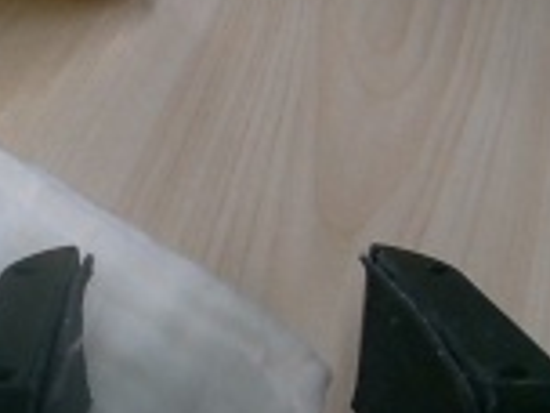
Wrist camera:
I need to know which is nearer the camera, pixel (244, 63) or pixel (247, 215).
That's pixel (247, 215).
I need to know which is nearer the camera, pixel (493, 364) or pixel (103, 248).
That's pixel (493, 364).
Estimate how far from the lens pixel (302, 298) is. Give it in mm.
133 millimeters.
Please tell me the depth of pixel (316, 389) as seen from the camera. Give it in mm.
124 millimeters.
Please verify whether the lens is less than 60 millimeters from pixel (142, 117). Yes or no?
No.
